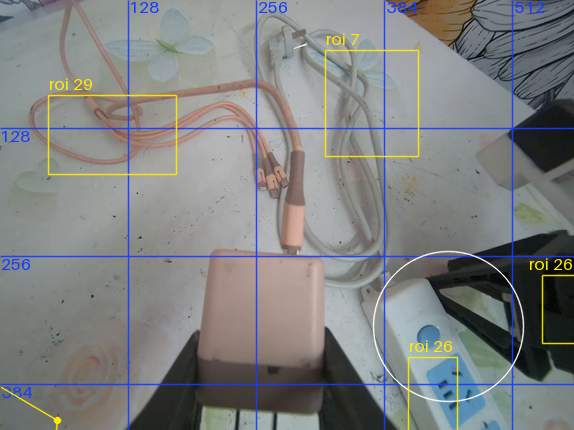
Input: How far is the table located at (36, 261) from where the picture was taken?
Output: 16.7 centimetres
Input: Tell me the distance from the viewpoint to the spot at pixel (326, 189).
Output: 25.3 centimetres
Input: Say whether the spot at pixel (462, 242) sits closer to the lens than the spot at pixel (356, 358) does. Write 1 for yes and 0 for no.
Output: 0
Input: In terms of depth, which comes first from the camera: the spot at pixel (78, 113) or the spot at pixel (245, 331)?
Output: the spot at pixel (245, 331)
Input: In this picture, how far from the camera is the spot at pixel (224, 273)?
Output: 7.8 centimetres
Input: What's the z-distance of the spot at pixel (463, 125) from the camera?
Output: 33.7 centimetres
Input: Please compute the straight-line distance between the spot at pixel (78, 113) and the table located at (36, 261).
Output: 13.5 centimetres
